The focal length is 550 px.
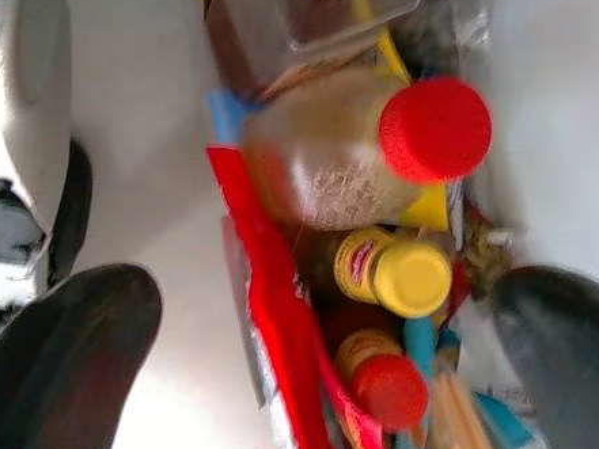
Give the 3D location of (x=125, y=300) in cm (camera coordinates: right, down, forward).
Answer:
(-2.8, 1.2, 8.6)

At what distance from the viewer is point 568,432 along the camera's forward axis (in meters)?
0.083

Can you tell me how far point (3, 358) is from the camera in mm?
64

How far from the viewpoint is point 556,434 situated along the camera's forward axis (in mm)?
86

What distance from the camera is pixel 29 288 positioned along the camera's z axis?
1.226 feet

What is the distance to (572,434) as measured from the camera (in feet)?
0.268

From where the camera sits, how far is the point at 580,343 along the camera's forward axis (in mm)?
79

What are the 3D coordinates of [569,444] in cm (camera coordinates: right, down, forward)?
(4.0, 3.3, 8.3)

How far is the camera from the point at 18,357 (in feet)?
0.211

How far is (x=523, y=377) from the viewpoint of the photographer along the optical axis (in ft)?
0.312

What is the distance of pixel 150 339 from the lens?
0.099 metres
